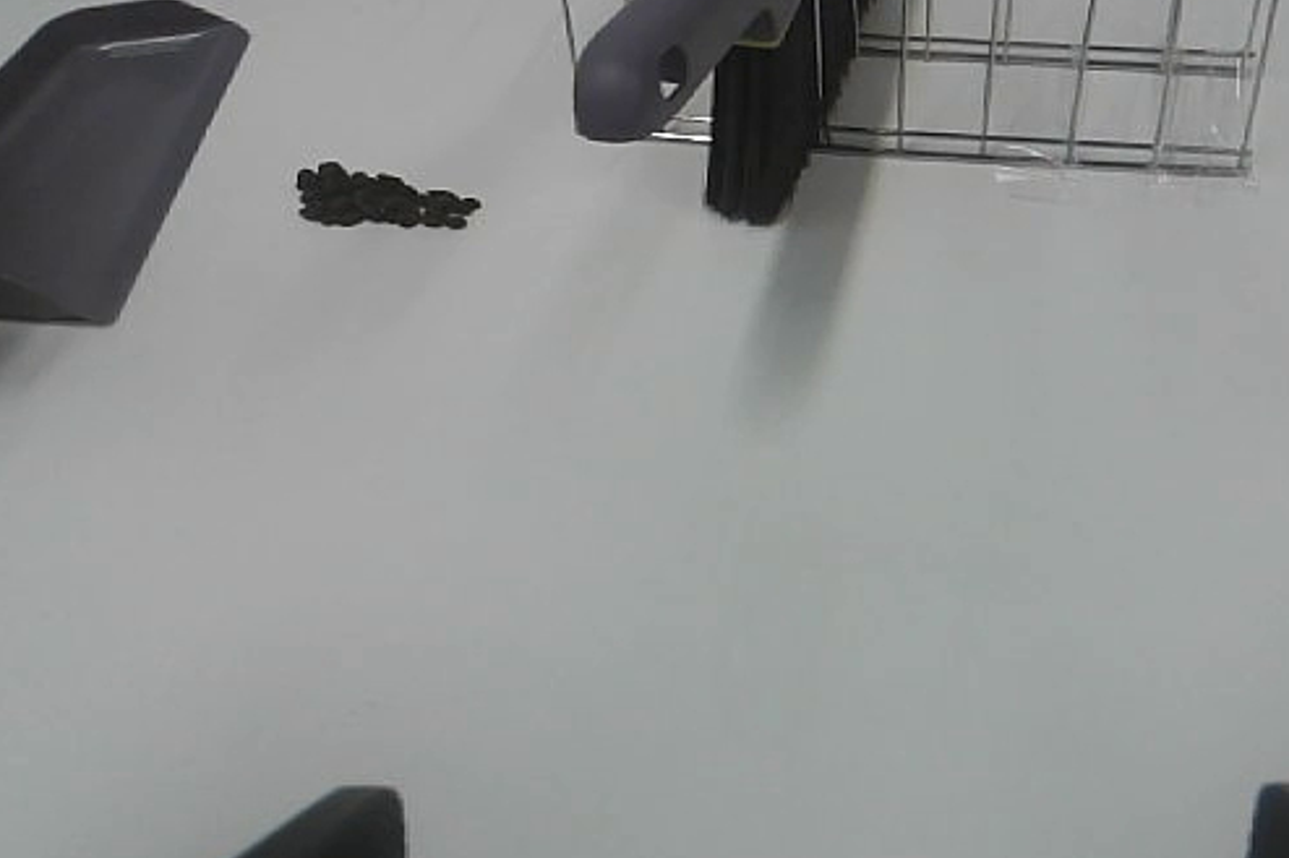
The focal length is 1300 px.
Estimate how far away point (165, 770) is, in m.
0.393
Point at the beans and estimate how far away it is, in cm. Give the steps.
Pixel: (384, 202)
Endpoints: (298, 193), (475, 199)
Size in pixels = √((475 - 298)² + (199 - 193)²) = 177 px
Physical size ≈ 7.7 cm
Distance from the camera = focal length · physical size / size in pixels = 1300 · 7.7 / 177 = 56.6 cm
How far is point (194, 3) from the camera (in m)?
0.670
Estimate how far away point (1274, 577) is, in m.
0.422
